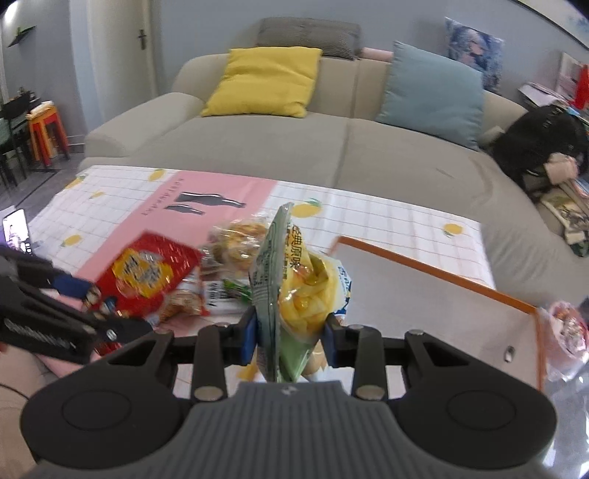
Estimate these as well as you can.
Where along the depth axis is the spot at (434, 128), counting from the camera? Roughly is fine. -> 36 in
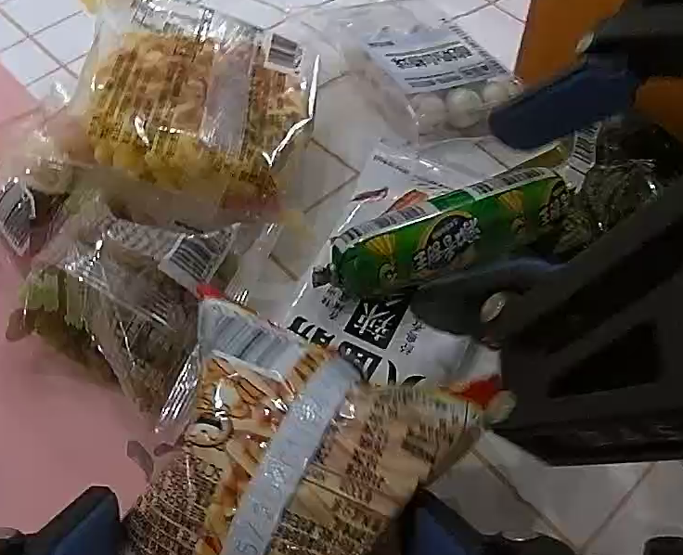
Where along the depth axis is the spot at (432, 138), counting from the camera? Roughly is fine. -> 11 in
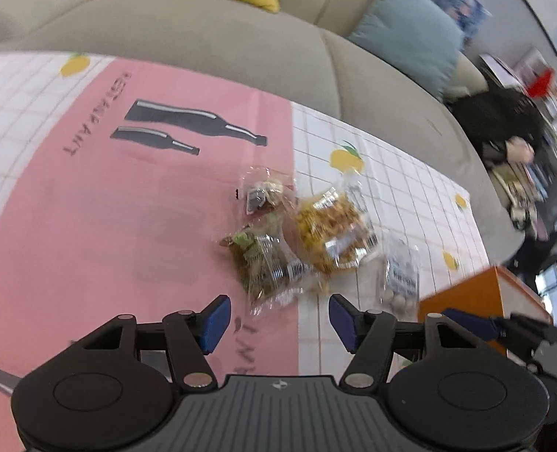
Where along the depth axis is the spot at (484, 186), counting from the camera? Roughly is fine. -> 27 in
